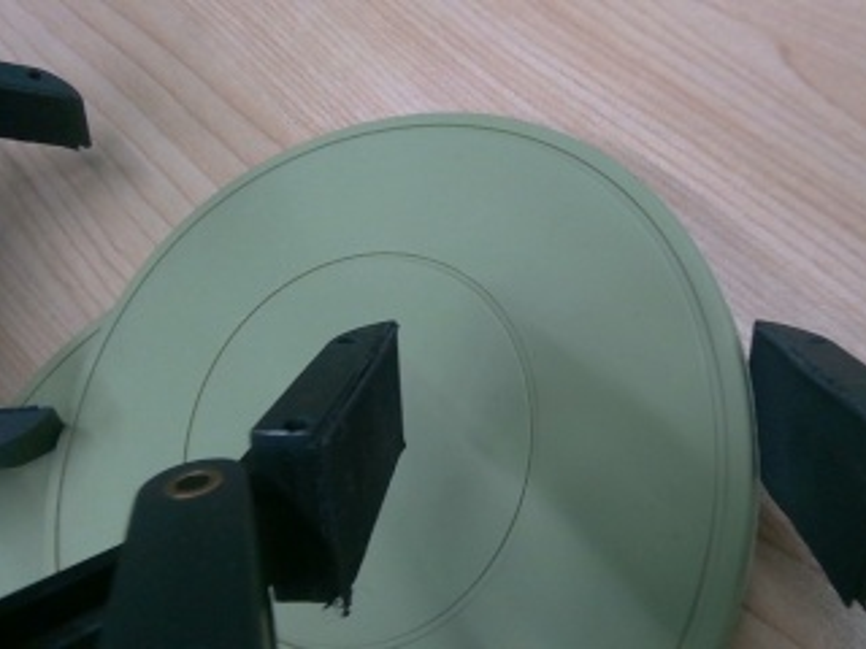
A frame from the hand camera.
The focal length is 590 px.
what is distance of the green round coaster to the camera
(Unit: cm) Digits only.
11.3
